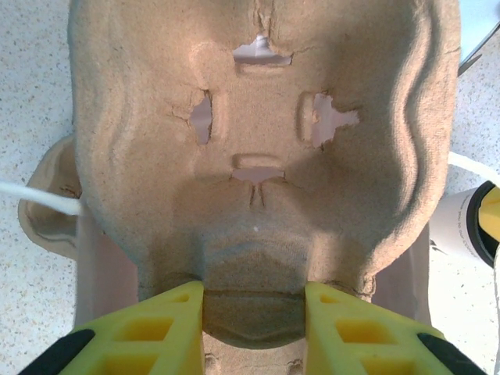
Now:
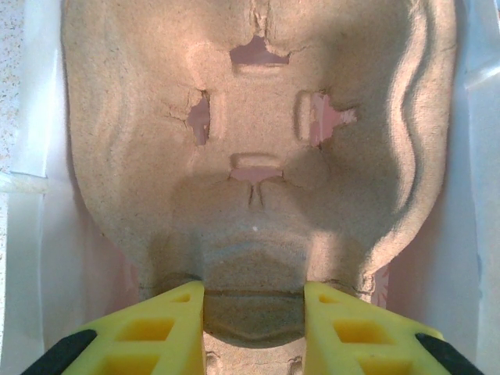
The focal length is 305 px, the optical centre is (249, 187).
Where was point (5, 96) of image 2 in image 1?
[4, 152]
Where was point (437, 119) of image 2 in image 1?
moved
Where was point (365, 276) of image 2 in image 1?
moved
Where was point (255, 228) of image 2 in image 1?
moved
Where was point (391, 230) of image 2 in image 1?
moved
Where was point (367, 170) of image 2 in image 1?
moved
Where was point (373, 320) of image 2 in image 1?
on the gripper
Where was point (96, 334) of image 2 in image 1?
on the gripper
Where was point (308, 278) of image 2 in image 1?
moved
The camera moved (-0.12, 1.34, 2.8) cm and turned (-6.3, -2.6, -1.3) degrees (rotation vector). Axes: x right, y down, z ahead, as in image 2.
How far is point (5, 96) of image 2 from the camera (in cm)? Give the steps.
Same point in image 1: (4, 152)
Lens distortion: small
Corrected for the turn = (4, 152) rotated by (6.3, 2.6, 1.3) degrees = (23, 114)
Disparity in x = 23 - 5 = 18 px
Pixels from centre = 23 - 249 = -226 px
Depth = (focal length * move right - pixels from centre * move ahead) / disparity = (305 * (-0.12) - (-226) * 2.8) / 18 = (-36.6 - (-632.8)) / 18 = 596.2 / 18 = 33.1 cm
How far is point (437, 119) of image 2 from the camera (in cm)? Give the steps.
Same point in image 1: it moved, so can't triangulate
Depth by eye ≈ 8.2 cm
